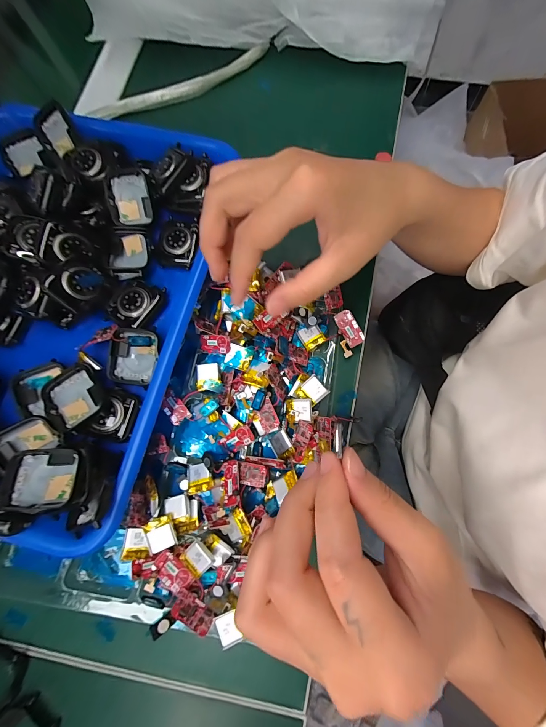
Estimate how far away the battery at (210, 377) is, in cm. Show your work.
Edge pixels: (215, 362), (215, 393)
Actual span ≈ 2.4 cm
Span in pixels = 393 - 362 = 31 px
Focal length ≈ 300 px
Depth = focal length * actual span / span in pixels = 300 * 2.4 / 31 = 23.2 cm
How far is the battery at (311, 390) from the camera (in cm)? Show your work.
Edge pixels: (293, 396), (316, 376)
Actual span ≈ 2.3 cm
Span in pixels = sqrt((316 - 293)^2 + (396 - 376)^2) = 30 px
Depth = focal length * actual span / span in pixels = 300 * 2.3 / 30 = 23.0 cm
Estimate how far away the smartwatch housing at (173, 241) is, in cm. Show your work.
Edge pixels: (175, 220), (175, 268)
Actual span ≈ 4.0 cm
Span in pixels = 268 - 220 = 48 px
Depth = focal length * actual span / span in pixels = 300 * 4.0 / 48 = 25.0 cm
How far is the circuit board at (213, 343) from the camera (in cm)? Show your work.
Edge pixels: (200, 342), (230, 345)
Actual span ≈ 2.4 cm
Span in pixels = sqrt((230 - 200)^2 + (345 - 342)^2) = 30 px
Depth = focal length * actual span / span in pixels = 300 * 2.4 / 30 = 24.0 cm
